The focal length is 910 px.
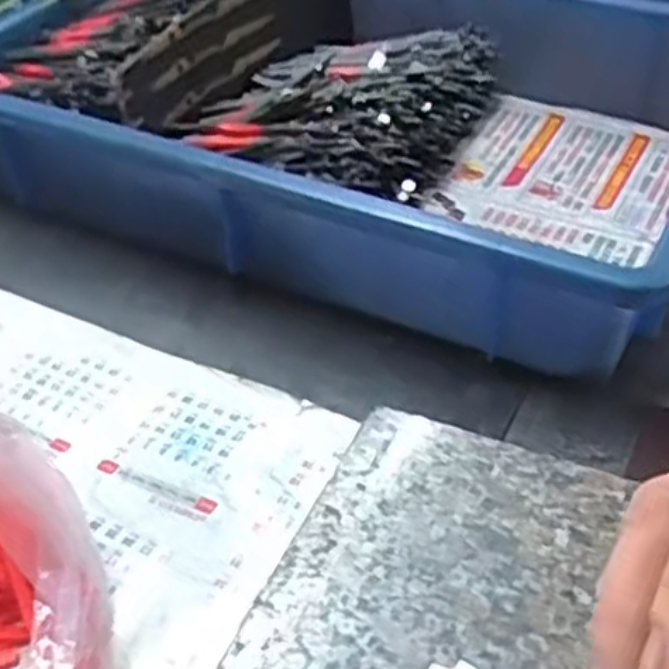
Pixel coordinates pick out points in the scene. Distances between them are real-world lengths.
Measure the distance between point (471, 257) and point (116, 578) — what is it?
0.661ft

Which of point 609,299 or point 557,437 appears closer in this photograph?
point 609,299

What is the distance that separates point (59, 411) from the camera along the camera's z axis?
0.436 meters

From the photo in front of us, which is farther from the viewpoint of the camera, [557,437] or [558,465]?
[557,437]

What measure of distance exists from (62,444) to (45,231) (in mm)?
174

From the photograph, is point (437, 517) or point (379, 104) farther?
point (379, 104)

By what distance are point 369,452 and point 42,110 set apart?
26.7 centimetres

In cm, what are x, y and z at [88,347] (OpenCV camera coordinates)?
(-12.6, 0.7, 46.7)

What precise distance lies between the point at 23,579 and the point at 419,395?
0.657ft

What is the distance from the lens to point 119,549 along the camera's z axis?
369mm

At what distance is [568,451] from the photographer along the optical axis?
409mm

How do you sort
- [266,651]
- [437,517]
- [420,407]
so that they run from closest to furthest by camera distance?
[266,651], [437,517], [420,407]

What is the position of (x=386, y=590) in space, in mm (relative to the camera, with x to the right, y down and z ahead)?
(19, 93, 322)

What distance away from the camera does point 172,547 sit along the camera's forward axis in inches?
14.53

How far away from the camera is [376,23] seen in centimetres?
67.3

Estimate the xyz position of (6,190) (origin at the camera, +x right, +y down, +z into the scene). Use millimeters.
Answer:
(-196, -85, 556)

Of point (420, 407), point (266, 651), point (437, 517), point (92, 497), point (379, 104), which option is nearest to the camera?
point (266, 651)

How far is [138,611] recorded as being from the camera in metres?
0.347

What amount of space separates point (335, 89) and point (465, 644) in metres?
0.314

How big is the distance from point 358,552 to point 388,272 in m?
0.149

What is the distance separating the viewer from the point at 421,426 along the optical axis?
384 millimetres

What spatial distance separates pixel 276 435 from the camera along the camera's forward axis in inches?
16.44

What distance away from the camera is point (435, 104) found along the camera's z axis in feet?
1.866
